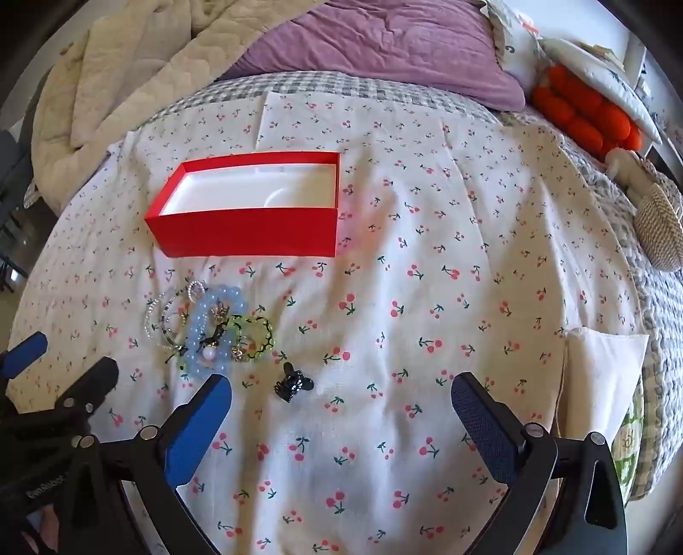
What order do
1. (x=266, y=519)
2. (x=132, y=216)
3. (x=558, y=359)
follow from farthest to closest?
(x=132, y=216)
(x=558, y=359)
(x=266, y=519)

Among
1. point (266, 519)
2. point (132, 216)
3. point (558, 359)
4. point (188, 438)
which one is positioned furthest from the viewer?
point (132, 216)

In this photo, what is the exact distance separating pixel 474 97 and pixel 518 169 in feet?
1.063

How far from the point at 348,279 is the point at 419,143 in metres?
0.259

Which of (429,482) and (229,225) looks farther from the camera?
(229,225)

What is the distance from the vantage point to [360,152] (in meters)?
0.298

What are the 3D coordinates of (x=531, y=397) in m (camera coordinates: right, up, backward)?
(0.147, -0.075, -0.156)

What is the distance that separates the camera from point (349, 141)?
32.2cm

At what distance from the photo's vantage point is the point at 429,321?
20.9 centimetres

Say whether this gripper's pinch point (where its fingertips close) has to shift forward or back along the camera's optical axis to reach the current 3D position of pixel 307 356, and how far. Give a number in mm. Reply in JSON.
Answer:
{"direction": "forward", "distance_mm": 59}

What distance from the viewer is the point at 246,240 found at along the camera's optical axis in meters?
0.212

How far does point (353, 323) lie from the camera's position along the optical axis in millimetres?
199

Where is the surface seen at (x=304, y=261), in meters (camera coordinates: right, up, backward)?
(-0.034, 0.034, -0.230)

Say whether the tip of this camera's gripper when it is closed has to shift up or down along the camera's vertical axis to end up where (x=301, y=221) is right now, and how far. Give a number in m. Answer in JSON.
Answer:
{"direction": "up", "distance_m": 0.098}

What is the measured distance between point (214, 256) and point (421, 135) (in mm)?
335

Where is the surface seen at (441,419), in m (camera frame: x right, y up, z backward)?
(0.071, -0.085, -0.167)

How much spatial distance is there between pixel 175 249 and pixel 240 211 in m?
0.094

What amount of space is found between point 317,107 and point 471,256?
1.034 ft

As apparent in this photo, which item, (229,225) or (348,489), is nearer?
(348,489)

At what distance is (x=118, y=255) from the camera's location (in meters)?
0.223

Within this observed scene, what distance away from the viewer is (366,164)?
28.7 cm

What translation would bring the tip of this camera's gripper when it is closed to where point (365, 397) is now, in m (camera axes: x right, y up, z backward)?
(0.014, -0.031, -0.045)

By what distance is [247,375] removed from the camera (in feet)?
0.604

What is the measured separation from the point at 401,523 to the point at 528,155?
541 mm

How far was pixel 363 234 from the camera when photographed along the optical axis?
0.244 meters

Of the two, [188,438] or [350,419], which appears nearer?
[188,438]

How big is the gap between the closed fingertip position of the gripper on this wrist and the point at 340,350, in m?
0.061
